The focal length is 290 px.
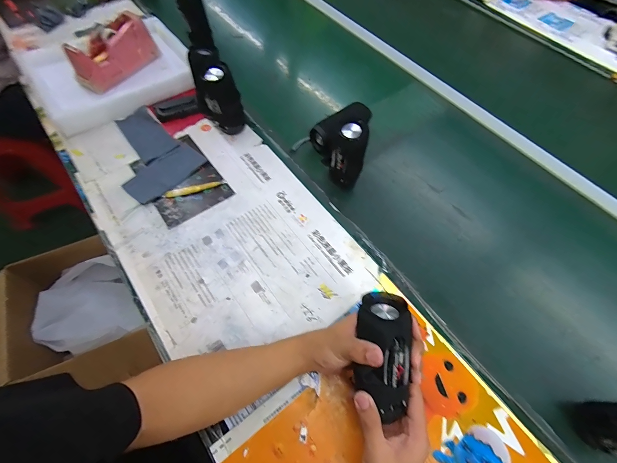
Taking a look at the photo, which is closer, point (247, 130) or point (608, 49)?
point (247, 130)

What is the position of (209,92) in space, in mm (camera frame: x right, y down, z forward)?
(-196, -275, 565)

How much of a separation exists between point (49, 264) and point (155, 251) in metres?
0.697

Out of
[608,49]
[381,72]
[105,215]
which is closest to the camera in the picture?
[105,215]

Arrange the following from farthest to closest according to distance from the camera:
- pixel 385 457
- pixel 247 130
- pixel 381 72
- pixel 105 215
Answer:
pixel 381 72 > pixel 247 130 > pixel 105 215 > pixel 385 457

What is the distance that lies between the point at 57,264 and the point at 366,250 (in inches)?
40.53

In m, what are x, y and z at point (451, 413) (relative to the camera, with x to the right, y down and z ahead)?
(0.212, 0.269, 0.423)

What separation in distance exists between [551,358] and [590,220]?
322mm

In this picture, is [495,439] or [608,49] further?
[608,49]

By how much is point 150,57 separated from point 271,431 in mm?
924

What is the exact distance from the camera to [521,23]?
43.49 inches

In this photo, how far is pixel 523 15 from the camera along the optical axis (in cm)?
111.1

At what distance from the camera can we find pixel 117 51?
70.2 centimetres

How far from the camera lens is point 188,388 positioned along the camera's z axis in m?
0.354

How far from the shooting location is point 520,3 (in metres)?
1.154

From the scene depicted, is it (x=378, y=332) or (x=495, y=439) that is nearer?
(x=378, y=332)

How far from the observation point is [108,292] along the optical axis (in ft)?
3.490

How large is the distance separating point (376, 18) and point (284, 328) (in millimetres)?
1645

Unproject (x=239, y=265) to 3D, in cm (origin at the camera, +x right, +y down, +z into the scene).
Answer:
(-12.6, 6.2, 52.1)

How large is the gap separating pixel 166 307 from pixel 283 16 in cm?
120.8

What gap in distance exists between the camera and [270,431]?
0.403 m

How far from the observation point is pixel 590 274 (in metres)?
0.615

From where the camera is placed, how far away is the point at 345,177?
59.0cm
